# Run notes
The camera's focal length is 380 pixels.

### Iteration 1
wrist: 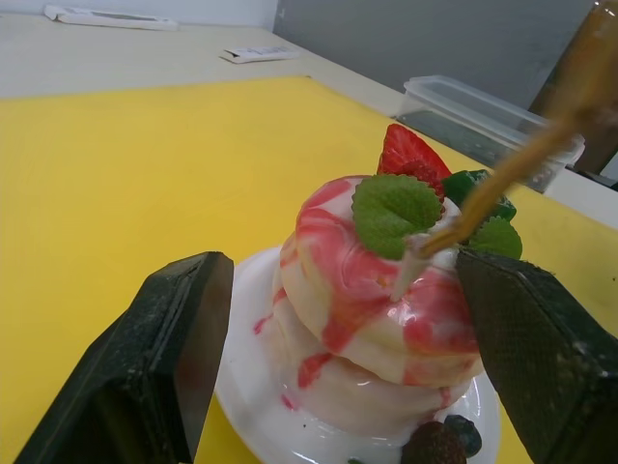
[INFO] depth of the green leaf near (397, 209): 10.4 centimetres.
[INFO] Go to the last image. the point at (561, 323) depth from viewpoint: 6.2 centimetres.

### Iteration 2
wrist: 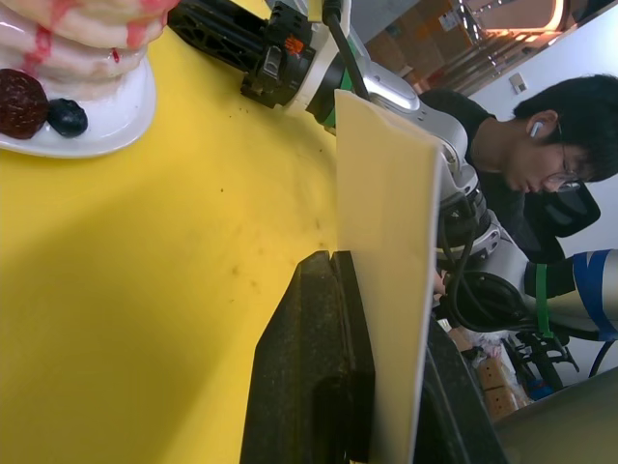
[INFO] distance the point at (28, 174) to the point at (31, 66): 3.6 centimetres.
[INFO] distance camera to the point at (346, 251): 8.0 centimetres.
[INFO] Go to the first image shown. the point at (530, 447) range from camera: 6.8 centimetres.

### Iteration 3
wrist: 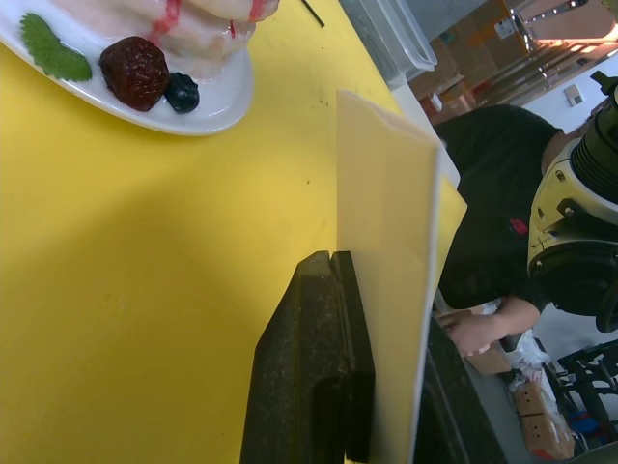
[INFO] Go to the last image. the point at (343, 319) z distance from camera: 6.2 centimetres.
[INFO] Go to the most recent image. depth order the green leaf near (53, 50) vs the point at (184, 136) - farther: The point at (184, 136).
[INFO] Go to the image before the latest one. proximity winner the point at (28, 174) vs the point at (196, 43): The point at (28, 174).
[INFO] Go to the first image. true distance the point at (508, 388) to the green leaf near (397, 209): 5.0 centimetres.
